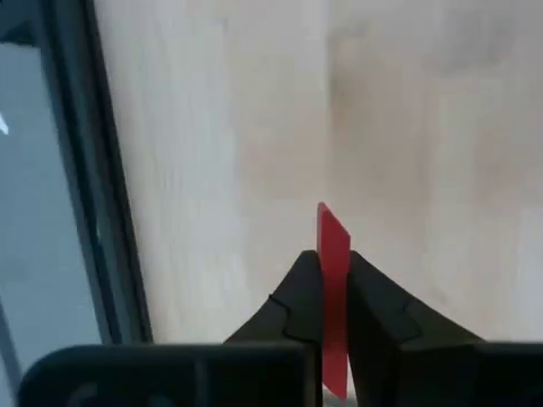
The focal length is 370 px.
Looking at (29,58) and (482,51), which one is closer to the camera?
(482,51)

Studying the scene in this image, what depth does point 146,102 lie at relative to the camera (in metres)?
0.183

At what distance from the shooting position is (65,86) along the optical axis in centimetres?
18.3

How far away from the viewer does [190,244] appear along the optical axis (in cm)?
19.8

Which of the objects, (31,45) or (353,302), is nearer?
(353,302)

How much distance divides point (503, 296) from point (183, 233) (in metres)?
0.166

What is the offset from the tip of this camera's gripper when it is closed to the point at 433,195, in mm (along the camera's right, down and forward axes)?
(59, -24, 59)

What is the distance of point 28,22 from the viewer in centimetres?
18.8

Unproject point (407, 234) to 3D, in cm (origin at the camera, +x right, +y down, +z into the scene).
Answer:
(6.7, 1.5, 17.5)

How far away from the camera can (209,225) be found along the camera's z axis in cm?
19.3

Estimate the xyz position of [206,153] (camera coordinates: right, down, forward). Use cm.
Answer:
(-3.2, -2.5, 18.4)

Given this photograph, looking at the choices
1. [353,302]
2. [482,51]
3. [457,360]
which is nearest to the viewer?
[457,360]

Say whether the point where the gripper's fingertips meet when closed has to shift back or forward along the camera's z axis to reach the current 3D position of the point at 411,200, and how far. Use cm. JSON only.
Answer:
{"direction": "forward", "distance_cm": 6.2}

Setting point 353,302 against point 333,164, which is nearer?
point 353,302

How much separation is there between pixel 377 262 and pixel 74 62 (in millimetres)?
170

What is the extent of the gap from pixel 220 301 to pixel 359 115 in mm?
122

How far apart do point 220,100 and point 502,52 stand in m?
0.126

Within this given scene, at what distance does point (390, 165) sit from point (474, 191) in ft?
0.133

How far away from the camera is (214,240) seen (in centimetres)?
19.5

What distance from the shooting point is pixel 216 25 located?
168mm

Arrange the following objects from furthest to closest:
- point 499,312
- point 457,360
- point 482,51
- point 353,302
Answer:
point 499,312
point 482,51
point 353,302
point 457,360

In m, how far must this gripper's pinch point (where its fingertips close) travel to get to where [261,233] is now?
0.084

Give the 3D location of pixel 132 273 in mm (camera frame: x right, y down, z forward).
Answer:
(-74, 37, 202)

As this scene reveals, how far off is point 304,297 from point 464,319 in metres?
0.146

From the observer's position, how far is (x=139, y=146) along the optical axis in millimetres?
189

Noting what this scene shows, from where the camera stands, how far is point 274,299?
0.075 meters

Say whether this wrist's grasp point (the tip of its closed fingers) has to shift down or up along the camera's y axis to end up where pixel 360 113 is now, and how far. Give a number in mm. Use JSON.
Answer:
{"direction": "up", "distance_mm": 61}
